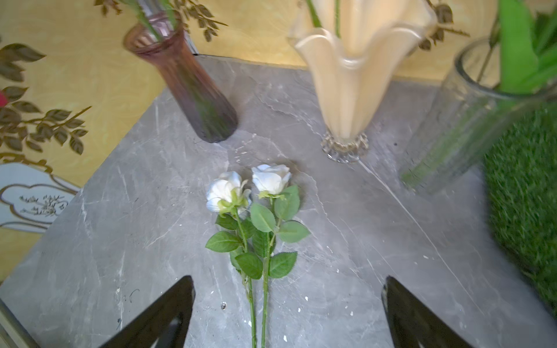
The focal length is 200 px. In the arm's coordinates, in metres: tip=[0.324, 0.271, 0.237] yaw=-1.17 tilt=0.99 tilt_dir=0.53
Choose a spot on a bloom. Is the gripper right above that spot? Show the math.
Bloom: at (271, 178)
Going straight down, the gripper lands at: (315, 291)
Gap right in the image ≈ -0.057 m
Gap up in the image ≈ 0.152 m
Image right, in the arm's axes = (cos(yaw), sin(yaw)) = (cos(-1.17), sin(-1.17)) = (0.390, -0.921)
Image up, in the arm's axes = (-sin(yaw), cos(yaw)) = (0.921, 0.390)
Move = gap right * image right + gap up * image up = -0.057 * (0.390, -0.921) + 0.152 * (0.921, 0.390) = (0.118, 0.112) m
Goal = tip + move = (0.324, 0.271) + (0.118, 0.112) = (0.442, 0.383) m
Distance to move = sqrt(0.118^2 + 0.112^2) = 0.163 m
Lined up (within 0.02 m)? 0.163 >= 0.02, so no
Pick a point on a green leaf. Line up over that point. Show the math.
Green leaf: at (283, 261)
Going straight down, the gripper lands at: (315, 291)
Gap right in the image ≈ -0.050 m
Gap up in the image ≈ 0.039 m
Image right, in the arm's axes = (cos(yaw), sin(yaw)) = (cos(-1.17), sin(-1.17)) = (0.390, -0.921)
Image up, in the arm's axes = (-sin(yaw), cos(yaw)) = (0.921, 0.390)
Move = gap right * image right + gap up * image up = -0.050 * (0.390, -0.921) + 0.039 * (0.921, 0.390) = (0.016, 0.061) m
Goal = tip + move = (0.324, 0.271) + (0.016, 0.061) = (0.340, 0.332) m
Distance to move = sqrt(0.016^2 + 0.061^2) = 0.063 m
Lined up already (within 0.02 m)? 0.063 >= 0.02, so no
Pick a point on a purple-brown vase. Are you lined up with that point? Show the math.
Purple-brown vase: at (209, 112)
Going straight down, the gripper lands at: (315, 291)
Gap right in the image ≈ -0.187 m
Gap up in the image ≈ 0.293 m
Image right, in the arm's axes = (cos(yaw), sin(yaw)) = (cos(-1.17), sin(-1.17)) = (0.390, -0.921)
Image up, in the arm's axes = (-sin(yaw), cos(yaw)) = (0.921, 0.390)
Move = gap right * image right + gap up * image up = -0.187 * (0.390, -0.921) + 0.293 * (0.921, 0.390) = (0.197, 0.286) m
Goal = tip + move = (0.324, 0.271) + (0.197, 0.286) = (0.521, 0.557) m
Distance to move = sqrt(0.197^2 + 0.286^2) = 0.347 m
Lined up (within 0.02 m)? 0.347 >= 0.02, so no
